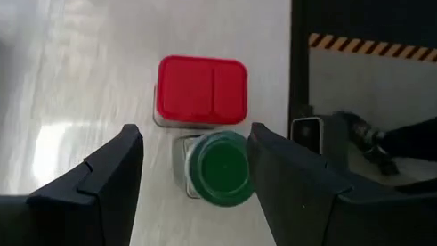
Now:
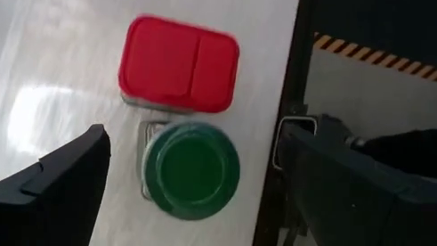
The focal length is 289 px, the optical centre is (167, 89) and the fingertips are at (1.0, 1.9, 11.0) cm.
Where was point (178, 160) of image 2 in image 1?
[213, 161]
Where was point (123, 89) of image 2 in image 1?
[161, 115]
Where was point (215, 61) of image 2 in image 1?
[229, 83]
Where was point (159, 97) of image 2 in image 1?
[190, 117]
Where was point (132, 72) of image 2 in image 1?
[167, 101]
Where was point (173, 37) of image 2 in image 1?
[194, 70]
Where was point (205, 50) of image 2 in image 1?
[219, 76]
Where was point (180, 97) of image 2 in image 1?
[206, 115]
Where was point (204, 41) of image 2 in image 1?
[217, 69]
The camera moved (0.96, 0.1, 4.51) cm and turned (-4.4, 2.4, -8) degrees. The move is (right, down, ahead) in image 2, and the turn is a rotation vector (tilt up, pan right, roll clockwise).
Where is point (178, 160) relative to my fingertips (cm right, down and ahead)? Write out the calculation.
In image 1: (213, 161)
Lens distortion: small
Without the rotation = (213, 161) rotated by (4.4, -2.4, 8) degrees = (191, 142)
Parallax in y = 142 - 160 = -18 px
Pixels from centre = 142 - 89 = 53 px
Depth = (focal length * move down - pixels from centre * move ahead) / parallax = (289 * 0.1 - 53 * 4.51) / (-18) = (28.9 - 239.03) / (-18) = -210.13 / (-18) = 11.7 cm
Right of the camera = (x - centre x) * depth / focal length = (178 - 167) * 11.7 / 289 = 0.4 cm
Down from the camera = (y - centre y) * depth / focal length = (160 - 89) * 11.7 / 289 = 2.9 cm
Offset = (right, down, depth) - fingertips = (0.4, 2.9, 11.7) - (1.0, 1.9, 11.0) = (-0.6, 1.0, 0.7) cm
Would the fingertips close on that exact spot? maybe
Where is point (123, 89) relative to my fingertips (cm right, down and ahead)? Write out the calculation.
In image 1: (161, 115)
Lens distortion: small
Without the rotation = (161, 115) rotated by (4.4, -2.4, 8) degrees = (147, 91)
Parallax in x = 147 - 123 = 24 px
Pixels from centre = 147 - 167 = -20 px
Depth = (focal length * move right - pixels from centre * move ahead) / parallax = (289 * 0.96 - (-20) * 4.51) / 24 = (277.44 - (-90.2)) / 24 = 367.64 / 24 = 15.3 cm
Right of the camera = (x - centre x) * depth / focal length = (123 - 167) * 15.3 / 289 = -2.3 cm
Down from the camera = (y - centre y) * depth / focal length = (89 - 89) * 15.3 / 289 = 0.0 cm
Offset = (right, down, depth) - fingertips = (-2.3, 0.0, 15.3) - (1.0, 1.9, 11.0) = (-3.3, -1.9, 4.3) cm
Would the fingertips close on that exact spot? no
